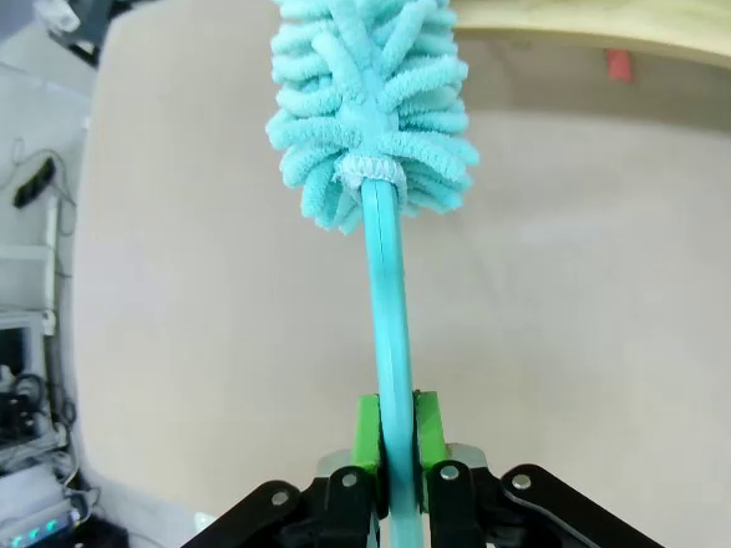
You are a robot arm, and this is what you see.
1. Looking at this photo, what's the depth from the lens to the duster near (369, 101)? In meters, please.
I'd say 0.133m.
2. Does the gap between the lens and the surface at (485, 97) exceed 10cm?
Yep
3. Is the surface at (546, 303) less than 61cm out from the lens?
Yep
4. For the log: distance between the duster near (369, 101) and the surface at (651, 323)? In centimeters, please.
Just about 31.5cm.
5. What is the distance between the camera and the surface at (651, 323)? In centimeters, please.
Approximately 32.1cm.
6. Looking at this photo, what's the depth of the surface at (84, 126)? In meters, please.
Close to 1.636m.
